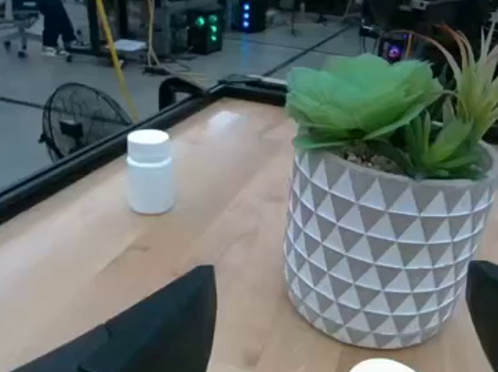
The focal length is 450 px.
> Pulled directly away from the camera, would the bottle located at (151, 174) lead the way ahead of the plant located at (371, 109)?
yes
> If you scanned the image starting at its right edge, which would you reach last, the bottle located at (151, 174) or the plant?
the bottle
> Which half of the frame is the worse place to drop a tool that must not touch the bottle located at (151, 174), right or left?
left
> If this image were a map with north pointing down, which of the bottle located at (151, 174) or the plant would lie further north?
the bottle
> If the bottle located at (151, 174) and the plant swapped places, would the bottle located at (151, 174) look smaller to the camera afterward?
no
